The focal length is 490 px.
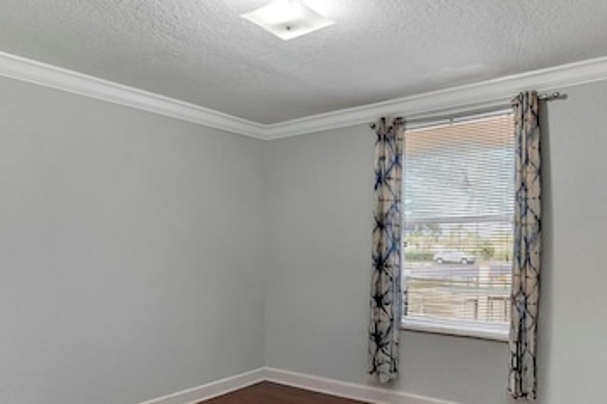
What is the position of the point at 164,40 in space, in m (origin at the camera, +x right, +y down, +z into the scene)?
(-0.82, -0.94, 3.02)

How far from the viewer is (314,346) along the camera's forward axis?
15.1ft

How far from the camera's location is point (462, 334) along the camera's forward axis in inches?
146

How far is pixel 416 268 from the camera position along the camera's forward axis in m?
4.10

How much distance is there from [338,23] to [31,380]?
2989 mm

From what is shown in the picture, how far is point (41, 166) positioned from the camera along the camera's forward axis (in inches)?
134

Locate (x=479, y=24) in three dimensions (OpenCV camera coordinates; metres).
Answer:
(0.98, -0.97, 2.78)

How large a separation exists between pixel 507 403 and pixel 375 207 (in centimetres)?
186

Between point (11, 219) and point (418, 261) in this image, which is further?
point (418, 261)

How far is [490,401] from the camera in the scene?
3.55m

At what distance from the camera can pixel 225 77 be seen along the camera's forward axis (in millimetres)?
3665

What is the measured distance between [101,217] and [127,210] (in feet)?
0.72

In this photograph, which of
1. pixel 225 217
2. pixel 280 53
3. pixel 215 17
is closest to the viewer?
pixel 215 17

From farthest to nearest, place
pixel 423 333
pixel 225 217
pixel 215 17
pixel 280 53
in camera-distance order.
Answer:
pixel 225 217, pixel 423 333, pixel 280 53, pixel 215 17

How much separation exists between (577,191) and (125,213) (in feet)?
11.0

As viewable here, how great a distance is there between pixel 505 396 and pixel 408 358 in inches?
32.1

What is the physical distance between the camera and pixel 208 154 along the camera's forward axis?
459 cm

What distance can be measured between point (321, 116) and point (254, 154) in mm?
828

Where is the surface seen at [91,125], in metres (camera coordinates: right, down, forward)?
(-1.57, -0.55, 3.73)

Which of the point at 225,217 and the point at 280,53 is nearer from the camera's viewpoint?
the point at 280,53

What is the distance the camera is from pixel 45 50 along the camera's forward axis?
3195 mm

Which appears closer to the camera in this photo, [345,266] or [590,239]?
[590,239]

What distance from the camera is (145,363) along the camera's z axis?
3.88 metres
